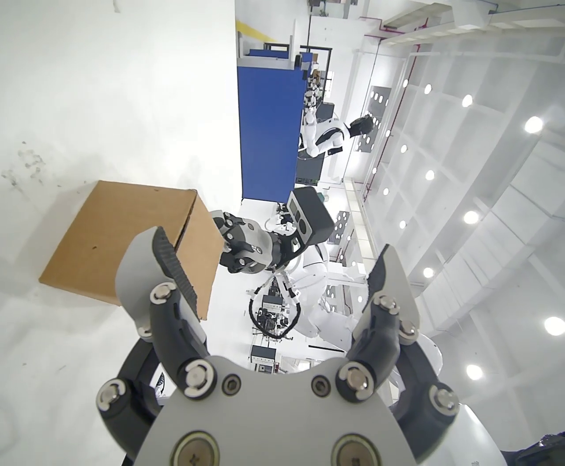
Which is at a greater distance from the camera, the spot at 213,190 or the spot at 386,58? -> The spot at 386,58
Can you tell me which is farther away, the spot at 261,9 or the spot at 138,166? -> The spot at 261,9
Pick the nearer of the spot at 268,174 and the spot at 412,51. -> The spot at 268,174
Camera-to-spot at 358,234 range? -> 23.3 feet
